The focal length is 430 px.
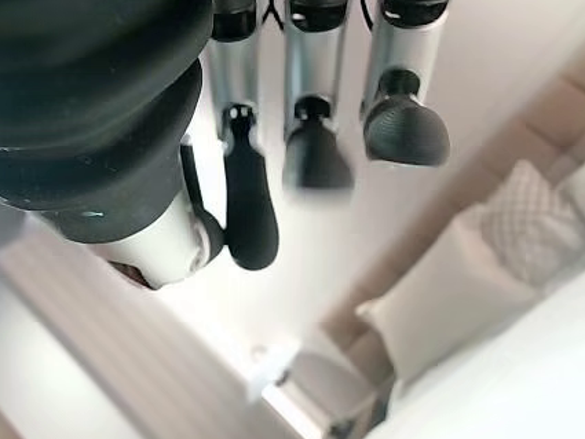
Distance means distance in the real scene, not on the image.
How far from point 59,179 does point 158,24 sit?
3.1 cm

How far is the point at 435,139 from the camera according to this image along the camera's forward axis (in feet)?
0.511

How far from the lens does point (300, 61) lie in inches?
5.31

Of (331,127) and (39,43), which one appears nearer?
(39,43)

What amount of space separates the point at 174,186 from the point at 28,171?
1.16 inches

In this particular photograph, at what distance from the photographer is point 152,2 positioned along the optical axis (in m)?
0.062

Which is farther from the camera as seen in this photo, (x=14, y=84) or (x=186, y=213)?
(x=186, y=213)

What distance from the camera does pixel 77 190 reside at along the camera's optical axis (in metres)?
0.073

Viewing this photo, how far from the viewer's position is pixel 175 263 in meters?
0.132

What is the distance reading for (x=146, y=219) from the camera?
0.291 ft

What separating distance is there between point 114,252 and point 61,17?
75 millimetres

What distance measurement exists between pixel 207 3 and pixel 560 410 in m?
1.007

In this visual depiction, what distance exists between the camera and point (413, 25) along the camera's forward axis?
0.127m

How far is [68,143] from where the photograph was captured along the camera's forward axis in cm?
6.5

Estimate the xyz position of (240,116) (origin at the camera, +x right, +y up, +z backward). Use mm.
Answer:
(-18, 35, -147)

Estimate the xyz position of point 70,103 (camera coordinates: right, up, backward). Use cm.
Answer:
(-3.2, 1.7, -5.9)

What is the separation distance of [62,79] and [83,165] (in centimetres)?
1.7

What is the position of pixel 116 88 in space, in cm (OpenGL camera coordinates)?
(-2.6, 2.0, -6.3)

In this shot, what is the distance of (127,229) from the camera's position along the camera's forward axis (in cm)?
8.7

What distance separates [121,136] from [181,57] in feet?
0.056

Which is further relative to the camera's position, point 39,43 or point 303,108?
point 303,108
